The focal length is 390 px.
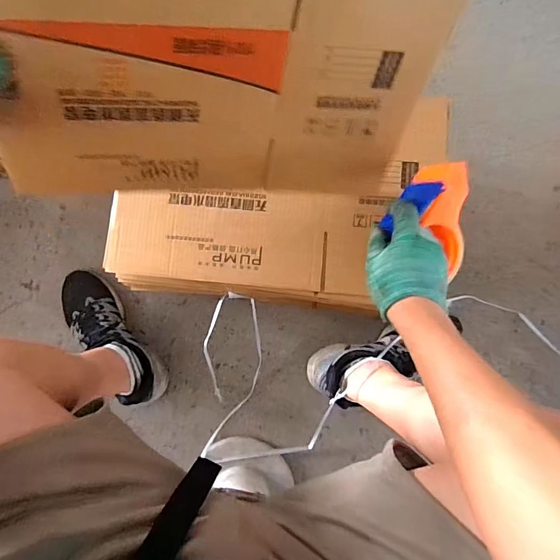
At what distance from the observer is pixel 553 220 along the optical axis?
0.806m

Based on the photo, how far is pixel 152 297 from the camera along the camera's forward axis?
2.543 feet

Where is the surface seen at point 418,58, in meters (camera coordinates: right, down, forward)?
(0.153, -0.249, 0.431)

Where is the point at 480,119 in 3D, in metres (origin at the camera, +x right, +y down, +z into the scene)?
(0.397, -0.326, 0.799)

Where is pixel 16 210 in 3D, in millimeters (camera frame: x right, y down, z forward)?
(-555, -146, 750)

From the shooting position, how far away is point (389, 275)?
443 mm

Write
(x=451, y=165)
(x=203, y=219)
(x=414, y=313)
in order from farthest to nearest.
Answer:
1. (x=203, y=219)
2. (x=451, y=165)
3. (x=414, y=313)

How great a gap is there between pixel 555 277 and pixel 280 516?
2.337 ft

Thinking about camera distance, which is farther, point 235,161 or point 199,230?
point 199,230

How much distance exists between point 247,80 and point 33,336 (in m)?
0.649

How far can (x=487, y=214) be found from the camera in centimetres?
81.2

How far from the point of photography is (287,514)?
456 millimetres

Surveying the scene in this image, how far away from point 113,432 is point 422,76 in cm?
55.8

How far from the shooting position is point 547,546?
0.294 metres

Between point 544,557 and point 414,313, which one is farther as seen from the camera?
point 414,313

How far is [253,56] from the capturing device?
0.393m

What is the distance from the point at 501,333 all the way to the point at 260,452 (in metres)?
0.507

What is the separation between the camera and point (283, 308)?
0.779 meters

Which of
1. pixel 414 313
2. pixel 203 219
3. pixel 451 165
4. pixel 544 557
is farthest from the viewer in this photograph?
pixel 203 219

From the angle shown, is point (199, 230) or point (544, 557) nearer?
point (544, 557)

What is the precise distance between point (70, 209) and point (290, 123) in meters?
0.537

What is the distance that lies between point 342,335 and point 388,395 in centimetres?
16.8

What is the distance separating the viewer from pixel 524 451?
1.065ft
